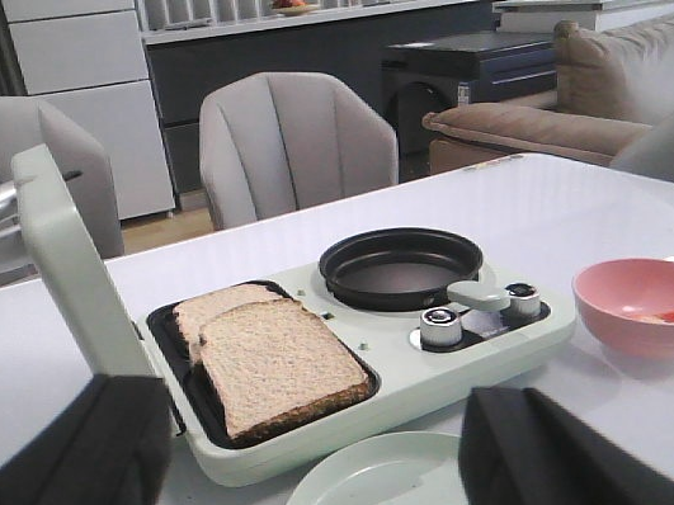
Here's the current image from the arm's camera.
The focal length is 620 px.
For the bread at (279, 368), the width is 10.3 centimetres.
Of the bread at (279, 368) and the pink bowl, the shallower in depth is the bread.
From the pink bowl at (649, 307) to the bread at (279, 368) it is 38.0 centimetres.
